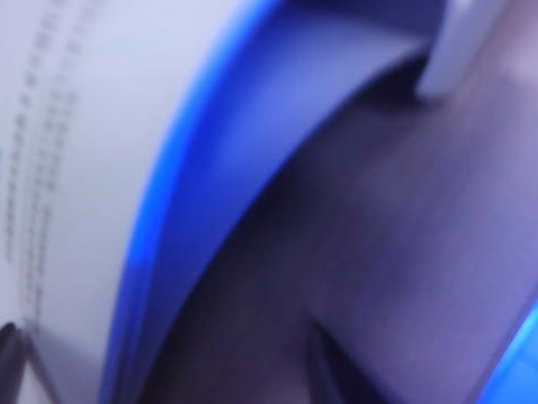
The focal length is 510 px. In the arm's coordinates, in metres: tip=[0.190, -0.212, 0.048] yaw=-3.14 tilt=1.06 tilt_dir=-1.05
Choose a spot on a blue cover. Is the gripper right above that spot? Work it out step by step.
Blue cover: pixel (214, 191)
Going straight down, the gripper lands at: (161, 340)
Error right in the image ≈ 0.025 m
Error up in the image ≈ 0.022 m
Image right, in the arm's axes = (cos(yaw), sin(yaw)) = (cos(-3.14), sin(-3.14)) = (-1.000, -0.002)
Image up, in the arm's axes = (-sin(yaw), cos(yaw)) = (0.002, -1.000)
Move = error right × image right + error up × image up = 0.025 × (-1.000, -0.002) + 0.022 × (0.002, -1.000) = (-0.025, -0.022) m
Goal = tip + move = (0.190, -0.212) + (-0.025, -0.022) = (0.165, -0.234) m
Distance to move = √((-0.025)² + (-0.022)²) = 0.033 m
Lined up (within 0.02 m)? 0.033 ≥ 0.02, so no
